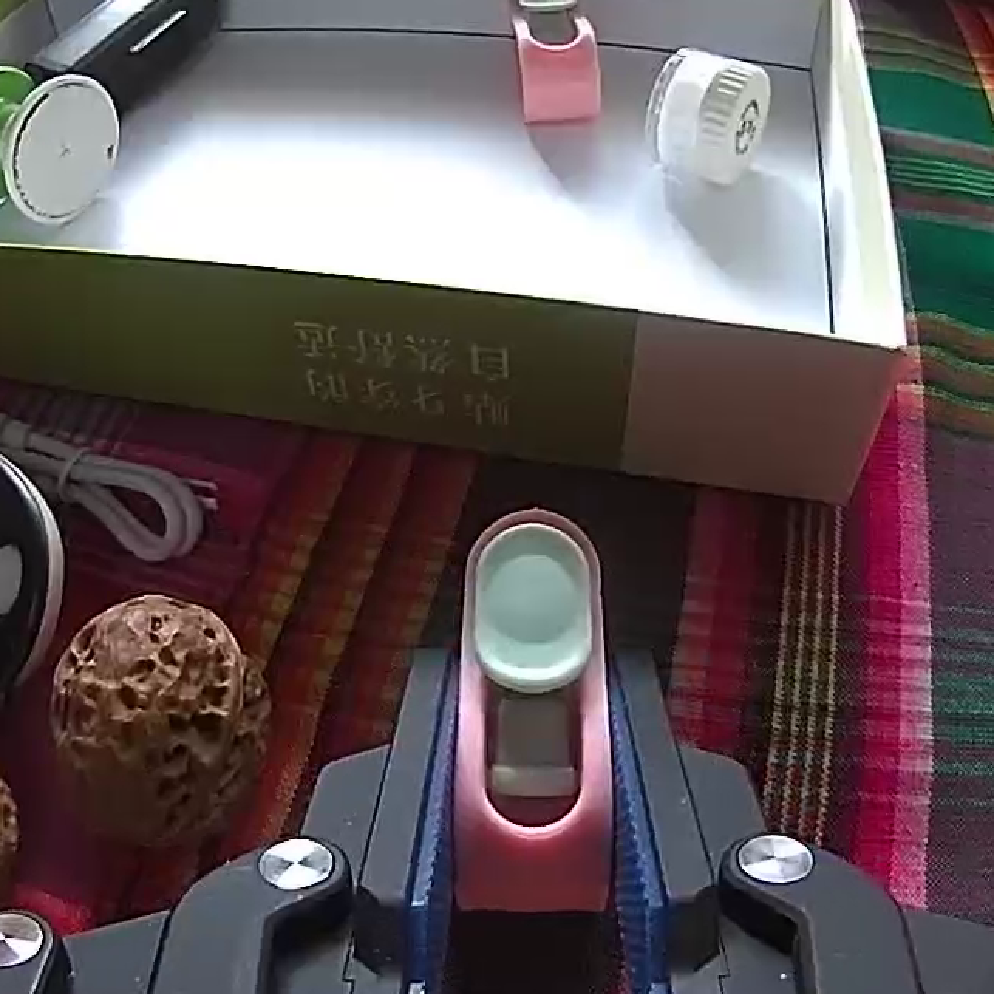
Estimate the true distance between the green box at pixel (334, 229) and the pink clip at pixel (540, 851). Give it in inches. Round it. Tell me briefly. 5 inches
